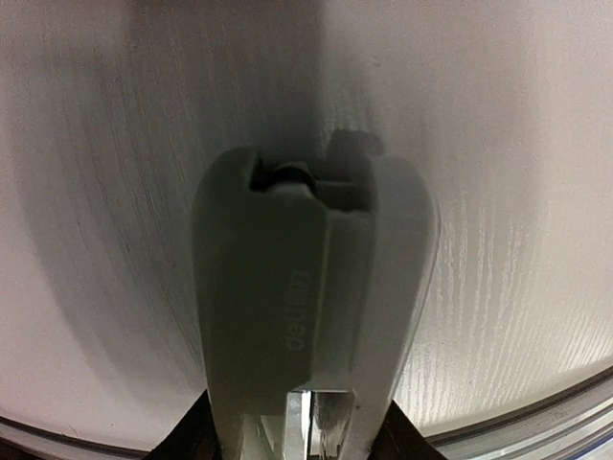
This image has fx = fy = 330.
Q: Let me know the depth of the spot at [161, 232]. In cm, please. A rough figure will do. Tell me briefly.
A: Maybe 8 cm.
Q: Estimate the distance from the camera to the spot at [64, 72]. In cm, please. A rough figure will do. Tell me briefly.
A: It's roughly 6 cm from the lens.
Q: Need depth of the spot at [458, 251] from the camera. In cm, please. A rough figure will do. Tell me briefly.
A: It's about 8 cm away.
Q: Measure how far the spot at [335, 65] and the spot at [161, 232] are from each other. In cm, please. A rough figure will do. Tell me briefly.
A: ~6 cm
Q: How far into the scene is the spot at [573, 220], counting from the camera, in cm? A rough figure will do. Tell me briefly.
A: 7 cm, roughly.
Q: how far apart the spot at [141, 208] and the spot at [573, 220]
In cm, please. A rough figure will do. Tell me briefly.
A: Around 12 cm, point to point.
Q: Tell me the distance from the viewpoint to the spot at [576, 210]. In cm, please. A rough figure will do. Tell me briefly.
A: It's about 7 cm away.
